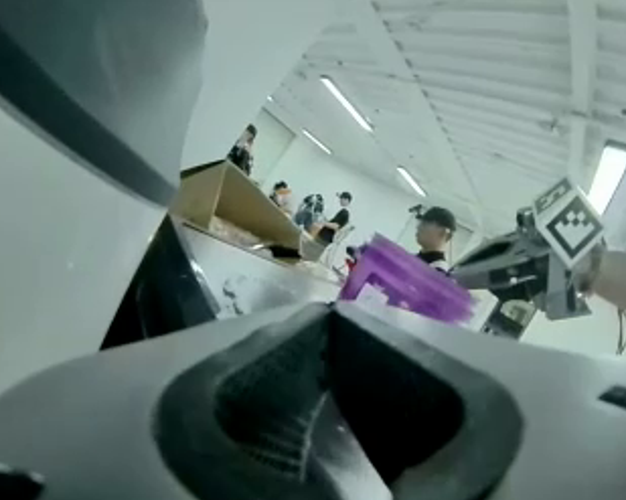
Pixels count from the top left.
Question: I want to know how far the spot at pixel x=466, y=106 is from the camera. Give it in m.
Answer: 2.515 meters or so.

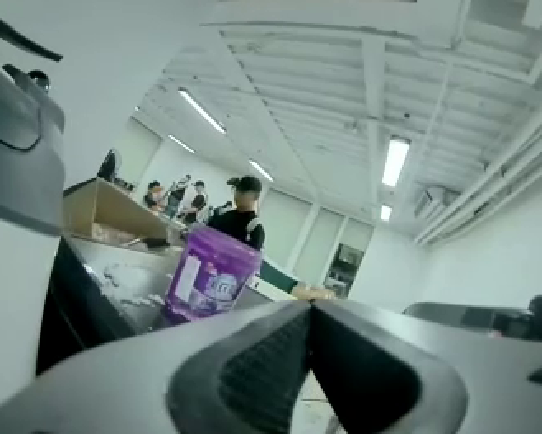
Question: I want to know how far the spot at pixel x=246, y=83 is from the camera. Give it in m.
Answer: 2.768 meters or so.

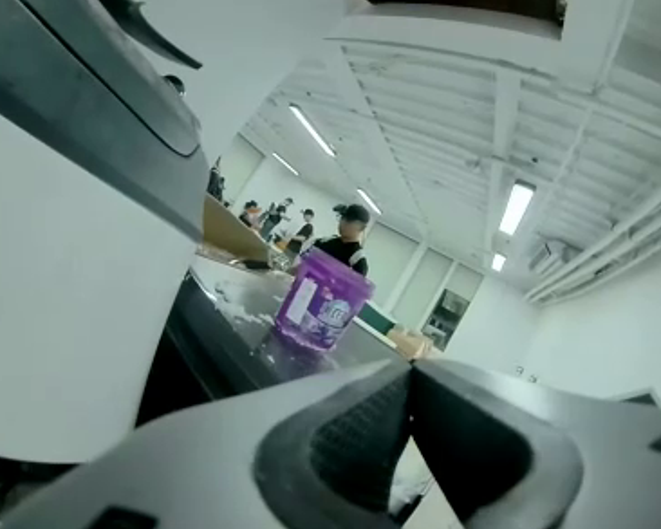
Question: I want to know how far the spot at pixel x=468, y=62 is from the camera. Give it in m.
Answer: 1.158 meters or so.

